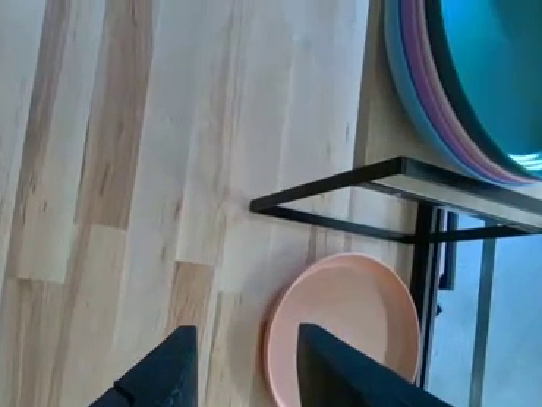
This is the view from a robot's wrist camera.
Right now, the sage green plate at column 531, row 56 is 34.3 cm from the gripper tips.
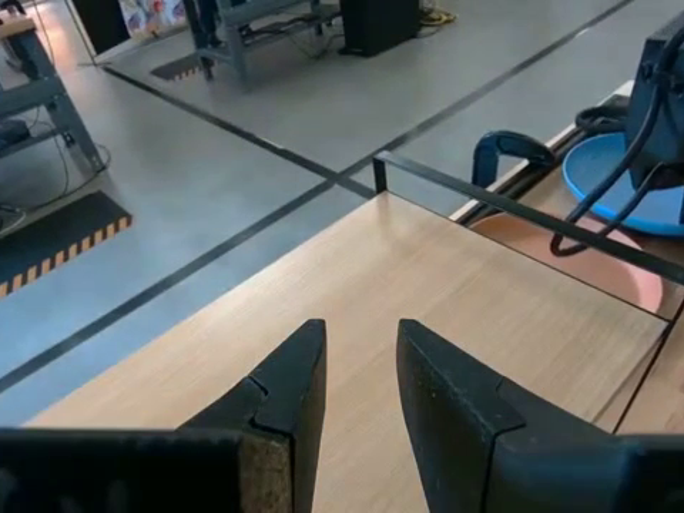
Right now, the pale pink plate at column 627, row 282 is 43.0 cm from the gripper tips.
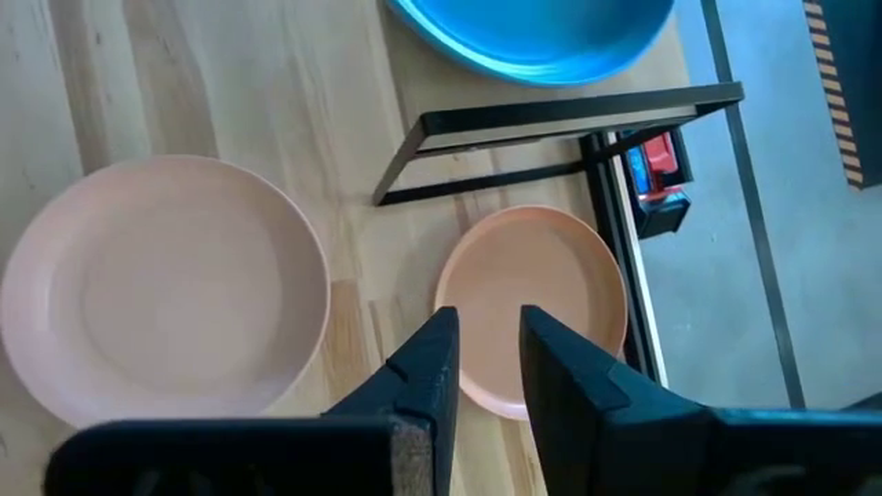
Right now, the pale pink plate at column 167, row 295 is 30.2 cm from the gripper tips.
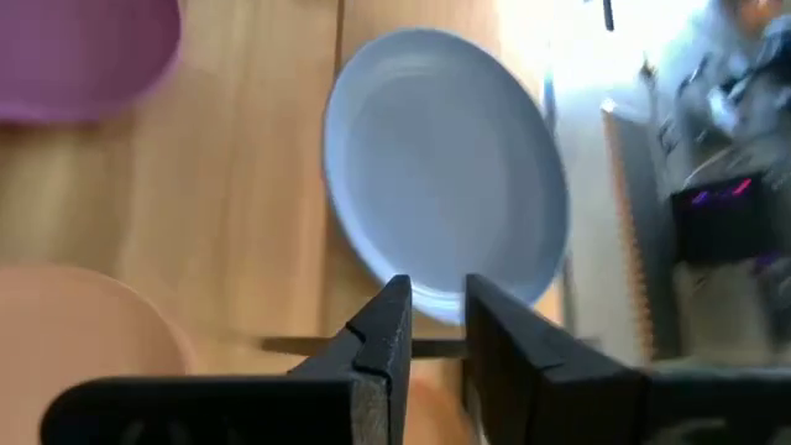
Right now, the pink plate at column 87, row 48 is 37.2 cm from the gripper tips.
